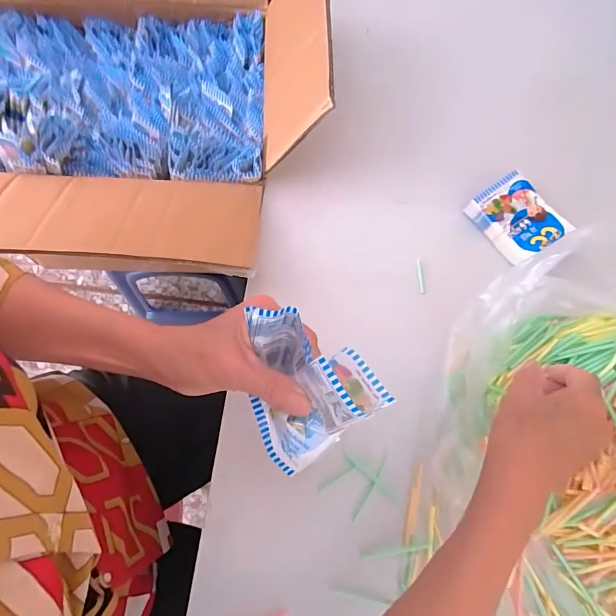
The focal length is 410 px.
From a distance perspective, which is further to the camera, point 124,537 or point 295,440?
point 124,537

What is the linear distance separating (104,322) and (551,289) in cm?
38.8

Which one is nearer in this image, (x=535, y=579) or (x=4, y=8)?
(x=535, y=579)

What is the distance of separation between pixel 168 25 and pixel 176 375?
19.99 inches

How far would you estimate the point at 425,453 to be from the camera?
0.365 metres

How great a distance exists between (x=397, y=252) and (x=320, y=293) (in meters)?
0.099

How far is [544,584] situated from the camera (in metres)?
0.350

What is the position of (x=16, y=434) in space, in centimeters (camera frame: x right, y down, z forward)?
(-16.4, 7.1, 23.1)

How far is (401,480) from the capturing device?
36.4 centimetres

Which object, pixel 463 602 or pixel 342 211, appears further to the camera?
pixel 342 211

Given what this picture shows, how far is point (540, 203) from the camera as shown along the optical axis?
0.446 m

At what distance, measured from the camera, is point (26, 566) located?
0.218 meters

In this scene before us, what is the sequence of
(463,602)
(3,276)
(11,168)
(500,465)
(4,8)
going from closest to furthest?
(463,602), (500,465), (3,276), (11,168), (4,8)

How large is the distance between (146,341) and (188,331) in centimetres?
3.2

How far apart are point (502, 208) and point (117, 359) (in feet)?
1.317

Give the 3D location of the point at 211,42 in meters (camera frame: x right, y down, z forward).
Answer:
(-0.129, -0.355, 0.550)

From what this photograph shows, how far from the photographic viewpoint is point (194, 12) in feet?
1.775

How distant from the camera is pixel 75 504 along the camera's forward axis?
0.867 ft

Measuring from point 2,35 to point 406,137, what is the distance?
2.222ft

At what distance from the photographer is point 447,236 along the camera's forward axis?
45.7 cm

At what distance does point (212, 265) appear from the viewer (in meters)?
0.371

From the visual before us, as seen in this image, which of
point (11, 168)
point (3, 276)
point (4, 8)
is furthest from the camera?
point (4, 8)

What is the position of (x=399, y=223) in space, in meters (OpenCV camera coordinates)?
(0.104, -0.096, 0.470)
